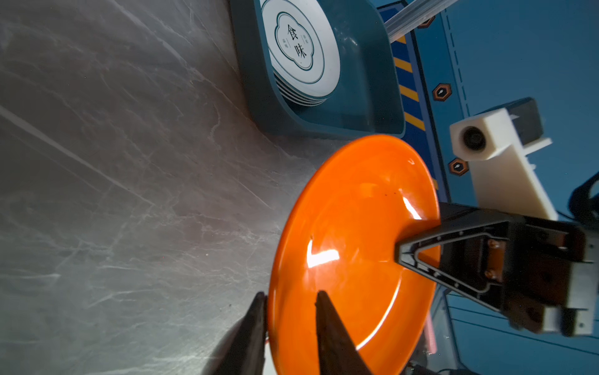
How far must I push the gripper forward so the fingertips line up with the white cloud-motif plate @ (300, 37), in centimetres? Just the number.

30.7

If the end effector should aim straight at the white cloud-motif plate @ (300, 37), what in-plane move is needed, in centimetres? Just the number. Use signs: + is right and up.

(1.7, 13.0)

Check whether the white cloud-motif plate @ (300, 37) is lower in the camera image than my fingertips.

no

